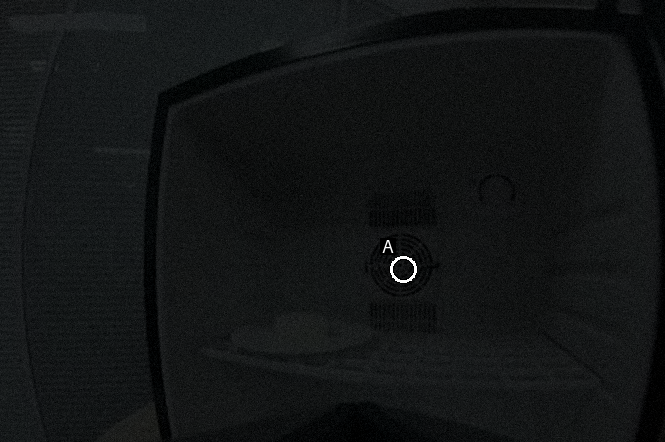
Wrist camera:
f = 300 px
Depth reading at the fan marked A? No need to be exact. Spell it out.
Thirty-eight centimetres
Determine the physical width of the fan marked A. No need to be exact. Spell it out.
Eight centimetres
